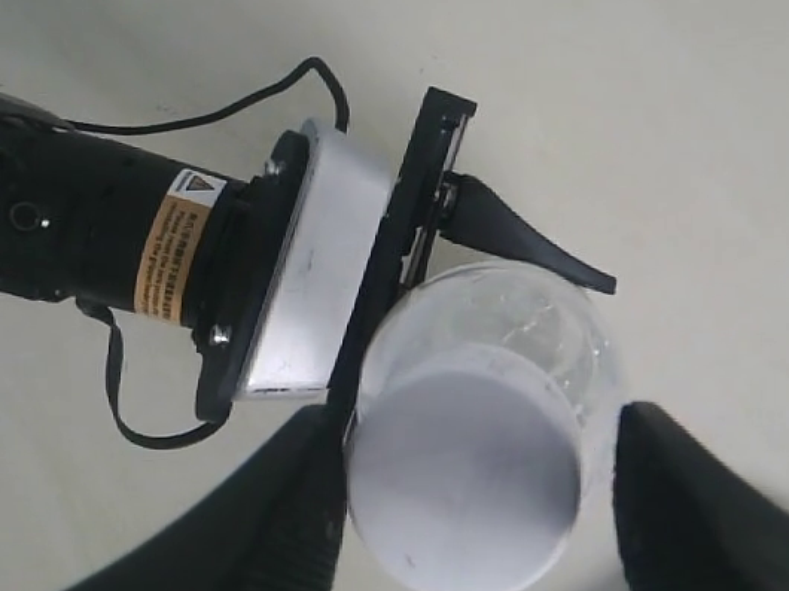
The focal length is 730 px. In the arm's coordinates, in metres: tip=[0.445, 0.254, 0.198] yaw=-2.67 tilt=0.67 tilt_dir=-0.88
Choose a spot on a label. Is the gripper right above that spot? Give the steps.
Label: pixel (183, 212)
Where the gripper would land: (549, 471)
Offset right in the image ≈ -0.113 m
Offset up in the image ≈ 0.079 m
Image right, in the arm's axes = (cos(yaw), sin(yaw)) = (cos(-2.67), sin(-2.67)) = (-0.891, -0.454)
Image up, in the arm's axes = (-sin(yaw), cos(yaw)) = (0.454, -0.891)
Move = offset right × image right + offset up × image up = -0.113 × (-0.891, -0.454) + 0.079 × (0.454, -0.891) = (0.137, -0.019) m
New position = tip + move = (0.445, 0.254) + (0.137, -0.019) = (0.582, 0.235) m
Distance to move = √(0.137² + (-0.019)²) = 0.138 m
Lined up (within 0.02 m)? 0.138 ≥ 0.02, so no
